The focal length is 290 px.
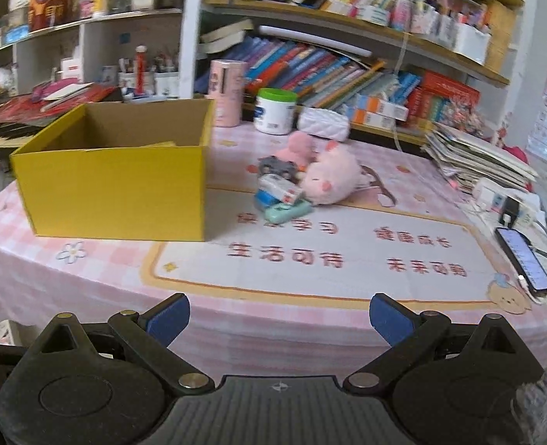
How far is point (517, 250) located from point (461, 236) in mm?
119

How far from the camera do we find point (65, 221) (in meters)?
0.282

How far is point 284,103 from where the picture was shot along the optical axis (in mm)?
628

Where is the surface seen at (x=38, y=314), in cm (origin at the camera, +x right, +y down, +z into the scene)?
(-36.6, 14.0, 32.3)

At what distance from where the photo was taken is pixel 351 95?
0.753m

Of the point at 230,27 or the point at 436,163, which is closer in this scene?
the point at 230,27

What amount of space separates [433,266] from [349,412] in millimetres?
373

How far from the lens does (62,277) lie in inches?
10.29

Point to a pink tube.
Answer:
(226, 93)

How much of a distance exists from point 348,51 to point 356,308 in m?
0.701

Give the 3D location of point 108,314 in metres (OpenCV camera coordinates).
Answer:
(-0.188, 0.104, 0.281)

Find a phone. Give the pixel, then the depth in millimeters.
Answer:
(523, 259), 363 millimeters

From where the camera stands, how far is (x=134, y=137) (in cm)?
43.9

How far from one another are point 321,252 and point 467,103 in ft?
2.559

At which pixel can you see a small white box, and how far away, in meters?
[280,189], 0.384 meters

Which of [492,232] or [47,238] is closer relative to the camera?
[47,238]

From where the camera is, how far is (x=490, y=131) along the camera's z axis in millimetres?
703

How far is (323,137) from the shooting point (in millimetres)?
704

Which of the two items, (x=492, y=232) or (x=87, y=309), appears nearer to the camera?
(x=87, y=309)

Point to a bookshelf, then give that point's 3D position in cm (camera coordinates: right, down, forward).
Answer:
(327, 66), at (14.9, -43.6, 71.9)

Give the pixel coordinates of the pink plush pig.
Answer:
(329, 179)

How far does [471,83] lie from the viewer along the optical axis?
796mm

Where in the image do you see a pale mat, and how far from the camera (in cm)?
[327, 264], 33.4 cm
